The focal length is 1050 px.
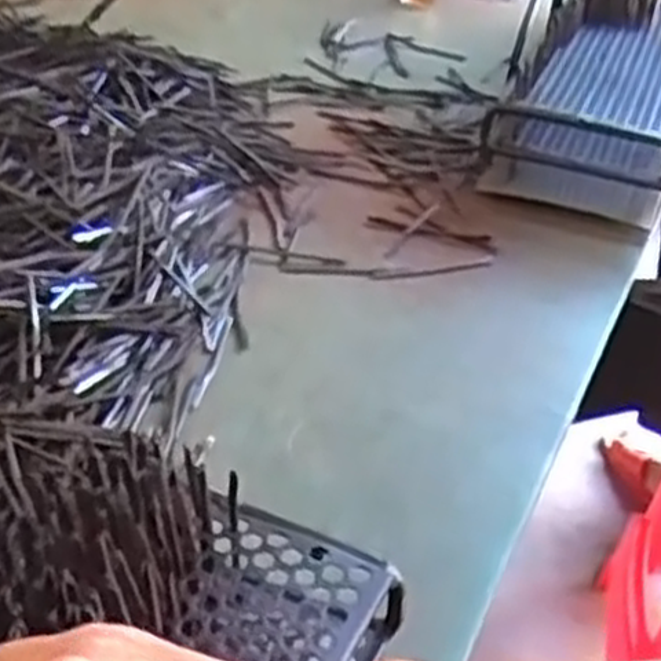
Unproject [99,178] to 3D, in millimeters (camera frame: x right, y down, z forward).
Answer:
(-168, -111, 755)

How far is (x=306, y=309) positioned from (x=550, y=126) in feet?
0.882

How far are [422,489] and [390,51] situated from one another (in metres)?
0.714

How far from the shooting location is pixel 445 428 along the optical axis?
2.033ft

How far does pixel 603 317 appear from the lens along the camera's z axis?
767mm

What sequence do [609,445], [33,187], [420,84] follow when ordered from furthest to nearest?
[609,445] → [420,84] → [33,187]

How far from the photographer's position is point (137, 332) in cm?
64.0

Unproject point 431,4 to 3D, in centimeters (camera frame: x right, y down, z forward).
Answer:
(12.8, -41.1, 132.2)

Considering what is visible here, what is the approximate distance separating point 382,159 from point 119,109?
236mm

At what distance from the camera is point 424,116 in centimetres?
99.8

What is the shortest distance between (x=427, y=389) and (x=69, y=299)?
0.758 feet

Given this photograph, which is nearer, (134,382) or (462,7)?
(134,382)

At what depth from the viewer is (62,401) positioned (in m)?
0.582

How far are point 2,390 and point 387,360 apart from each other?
9.51 inches

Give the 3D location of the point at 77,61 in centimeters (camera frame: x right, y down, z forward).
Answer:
(-23.2, -24.8, 95.2)

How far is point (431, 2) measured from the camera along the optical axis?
4.334 ft

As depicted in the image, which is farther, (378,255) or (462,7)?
(462,7)

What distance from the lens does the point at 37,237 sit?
68.4 centimetres

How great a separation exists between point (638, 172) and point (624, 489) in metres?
0.808

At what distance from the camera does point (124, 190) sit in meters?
0.732

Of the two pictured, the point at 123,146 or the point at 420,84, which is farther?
the point at 420,84

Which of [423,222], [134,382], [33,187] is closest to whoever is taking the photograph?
[134,382]

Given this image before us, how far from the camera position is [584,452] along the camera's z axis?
62.75 inches
